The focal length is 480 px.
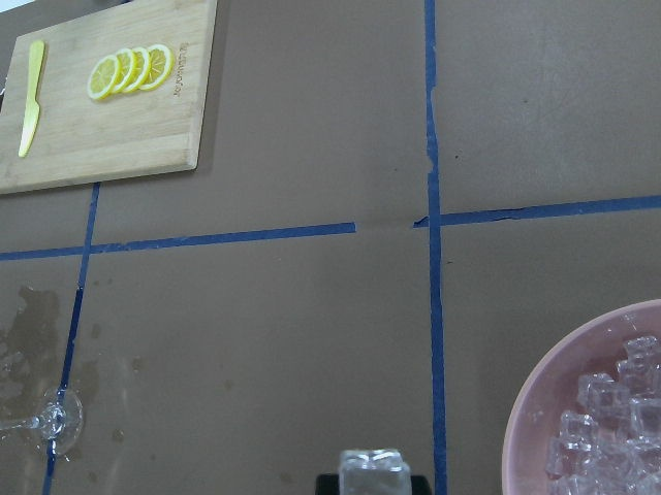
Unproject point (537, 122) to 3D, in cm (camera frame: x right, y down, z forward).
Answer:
(17.6, -10.6, 40.8)

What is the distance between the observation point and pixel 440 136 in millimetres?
436

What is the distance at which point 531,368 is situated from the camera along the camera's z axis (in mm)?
361

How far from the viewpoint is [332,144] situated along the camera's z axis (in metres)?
0.474

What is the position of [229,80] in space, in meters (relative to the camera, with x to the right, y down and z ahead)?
(-0.116, -0.188, 0.542)

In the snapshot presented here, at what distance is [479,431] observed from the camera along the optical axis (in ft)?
1.190

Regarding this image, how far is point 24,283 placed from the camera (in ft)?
1.881

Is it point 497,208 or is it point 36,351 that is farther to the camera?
point 36,351

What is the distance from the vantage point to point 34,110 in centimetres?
61.9

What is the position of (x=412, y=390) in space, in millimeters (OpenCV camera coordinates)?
(66, 117, 388)

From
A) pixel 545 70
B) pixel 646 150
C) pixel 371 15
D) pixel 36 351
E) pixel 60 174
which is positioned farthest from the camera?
pixel 60 174

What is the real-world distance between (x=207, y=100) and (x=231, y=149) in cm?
7.7

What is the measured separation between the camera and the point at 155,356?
1.580 feet

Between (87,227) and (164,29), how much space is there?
25.6 centimetres

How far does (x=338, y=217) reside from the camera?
0.451 meters

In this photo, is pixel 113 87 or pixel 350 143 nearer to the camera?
pixel 350 143

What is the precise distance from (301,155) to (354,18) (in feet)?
0.526

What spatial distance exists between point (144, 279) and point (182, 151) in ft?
0.476

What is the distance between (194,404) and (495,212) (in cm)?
32.5

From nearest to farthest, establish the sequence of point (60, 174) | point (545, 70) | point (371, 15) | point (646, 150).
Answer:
point (646, 150) → point (545, 70) → point (371, 15) → point (60, 174)

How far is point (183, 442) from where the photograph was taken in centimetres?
44.7

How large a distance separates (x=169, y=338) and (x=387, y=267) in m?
0.233

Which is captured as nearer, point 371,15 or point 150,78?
point 371,15
